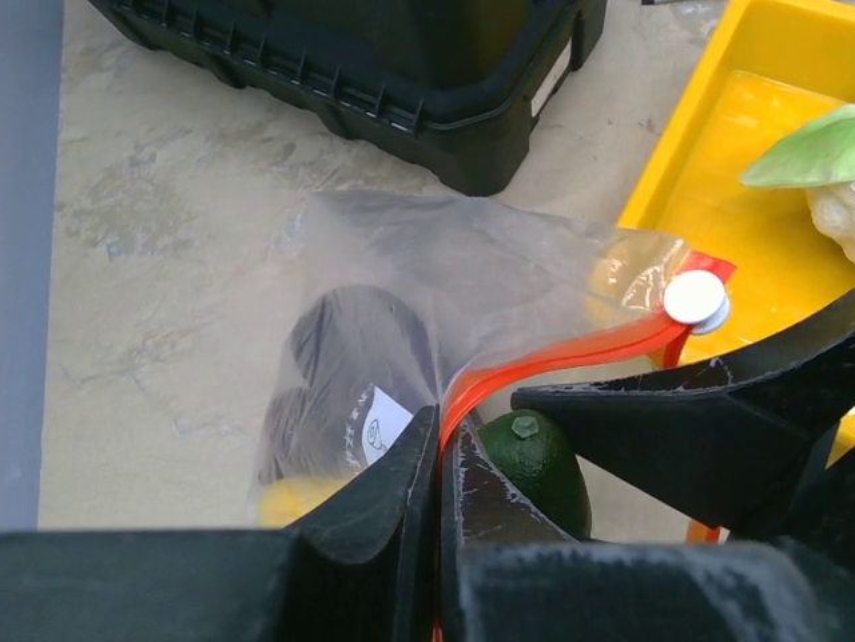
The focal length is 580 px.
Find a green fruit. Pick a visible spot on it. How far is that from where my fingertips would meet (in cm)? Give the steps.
Where the fingertips would meet: pixel (446, 419), depth ~ 14.8 cm
Green fruit: pixel (524, 442), depth ~ 16.5 cm
Forward = object depth - fingertip depth = 16.5 - 14.8 = 1.7 cm
Right of the fingertips ~ 2.1 cm
Down from the fingertips ~ 0.9 cm
Distance = sqrt(forward**2 + right**2 + down**2) = sqrt(1.7**2 + 2.1**2 + 0.9**2) = 2.8 cm
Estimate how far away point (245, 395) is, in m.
0.396
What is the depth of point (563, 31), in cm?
32.0
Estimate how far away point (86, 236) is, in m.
0.458
